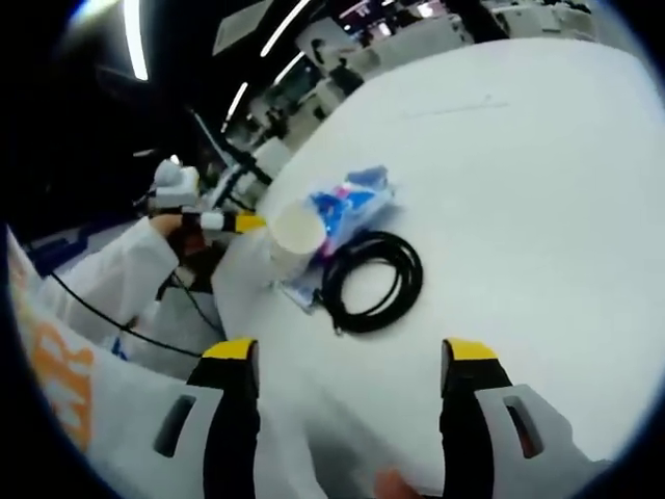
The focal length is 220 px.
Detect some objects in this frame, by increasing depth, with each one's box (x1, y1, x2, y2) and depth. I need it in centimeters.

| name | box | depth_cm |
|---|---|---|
| coiled black cable | [317, 232, 423, 334] | 22.4 |
| blue plastic package | [310, 166, 394, 259] | 24.0 |
| white paper cup | [267, 203, 326, 281] | 24.2 |

